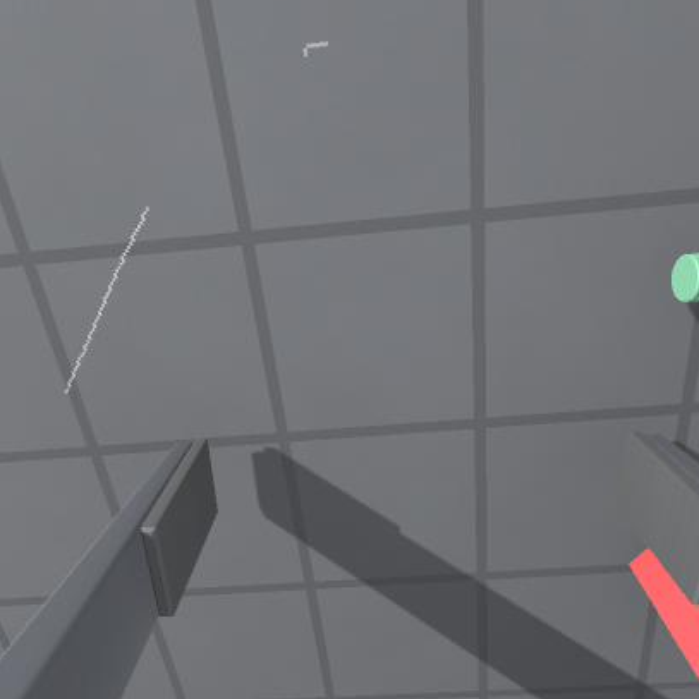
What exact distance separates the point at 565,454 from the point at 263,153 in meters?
0.083

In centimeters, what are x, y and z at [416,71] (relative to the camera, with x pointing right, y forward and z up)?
(1.1, 8.2, 4.4)

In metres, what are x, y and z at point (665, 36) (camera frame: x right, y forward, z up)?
(0.048, 0.078, 0.048)

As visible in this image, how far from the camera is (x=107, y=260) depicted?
0.095 metres

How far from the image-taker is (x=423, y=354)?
0.098 meters

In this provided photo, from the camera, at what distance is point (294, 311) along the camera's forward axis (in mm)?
97

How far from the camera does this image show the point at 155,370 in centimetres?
10.3

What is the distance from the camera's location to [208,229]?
92 millimetres

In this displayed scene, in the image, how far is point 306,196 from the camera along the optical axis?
8.9 centimetres

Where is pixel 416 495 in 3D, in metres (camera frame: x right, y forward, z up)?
(0.015, 0.109, -0.032)

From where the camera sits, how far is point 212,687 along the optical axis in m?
0.135

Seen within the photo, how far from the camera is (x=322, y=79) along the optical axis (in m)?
0.083

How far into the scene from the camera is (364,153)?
0.086 m
